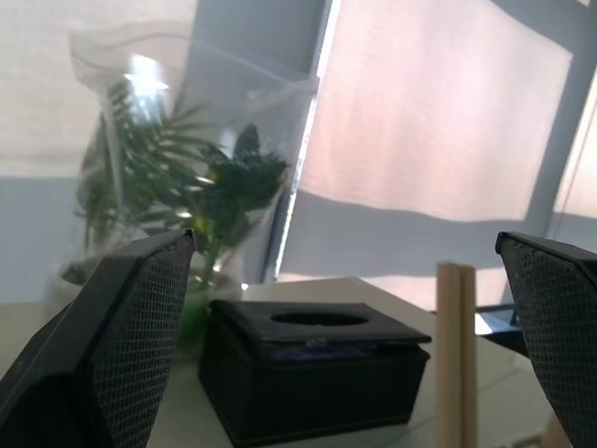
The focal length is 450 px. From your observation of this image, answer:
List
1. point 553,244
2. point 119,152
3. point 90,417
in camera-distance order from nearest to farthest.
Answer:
1. point 90,417
2. point 553,244
3. point 119,152

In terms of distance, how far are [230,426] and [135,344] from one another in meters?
0.352

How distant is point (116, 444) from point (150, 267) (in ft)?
0.090

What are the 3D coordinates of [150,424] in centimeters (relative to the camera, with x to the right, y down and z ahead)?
(-2.5, 3.5, 7.9)

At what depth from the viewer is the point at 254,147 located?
17.29 inches

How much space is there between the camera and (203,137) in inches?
16.35

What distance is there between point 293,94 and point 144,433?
390 millimetres

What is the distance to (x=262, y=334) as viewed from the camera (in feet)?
1.264

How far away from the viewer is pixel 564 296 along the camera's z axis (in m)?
0.078

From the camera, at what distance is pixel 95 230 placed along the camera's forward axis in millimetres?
412

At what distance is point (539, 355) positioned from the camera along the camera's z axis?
3.39 inches

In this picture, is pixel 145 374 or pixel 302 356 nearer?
pixel 145 374

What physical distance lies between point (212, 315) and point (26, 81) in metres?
0.509

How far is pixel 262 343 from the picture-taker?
376mm

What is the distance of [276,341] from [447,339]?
237 mm

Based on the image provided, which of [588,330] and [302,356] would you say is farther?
[302,356]

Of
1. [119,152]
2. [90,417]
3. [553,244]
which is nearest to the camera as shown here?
[90,417]

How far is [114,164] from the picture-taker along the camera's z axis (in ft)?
1.292

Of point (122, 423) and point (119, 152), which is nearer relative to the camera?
point (122, 423)

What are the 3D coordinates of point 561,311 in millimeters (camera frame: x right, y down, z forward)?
(47, 16, 79)

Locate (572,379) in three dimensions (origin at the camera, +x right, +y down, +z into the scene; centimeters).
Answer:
(4.7, 2.7, 7.6)

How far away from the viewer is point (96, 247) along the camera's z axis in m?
0.408

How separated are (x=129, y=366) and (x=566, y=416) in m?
0.074
